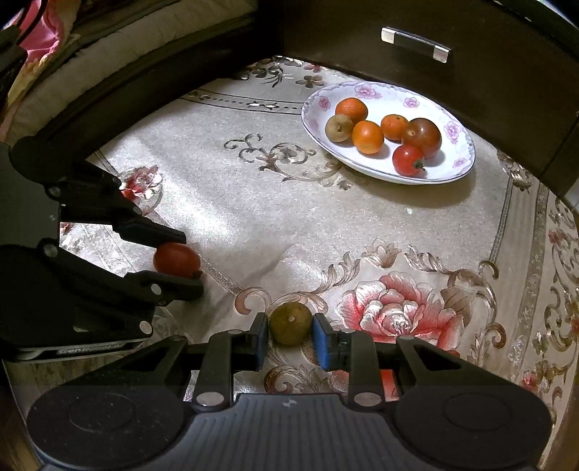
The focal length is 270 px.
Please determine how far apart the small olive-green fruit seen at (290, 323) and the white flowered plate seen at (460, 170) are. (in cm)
19.9 centimeters.
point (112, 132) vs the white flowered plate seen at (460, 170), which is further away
Point (112, 132).
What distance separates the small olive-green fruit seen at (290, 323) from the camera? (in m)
0.133 meters.
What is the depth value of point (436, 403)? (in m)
0.050 meters.
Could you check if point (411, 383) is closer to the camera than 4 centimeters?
No.
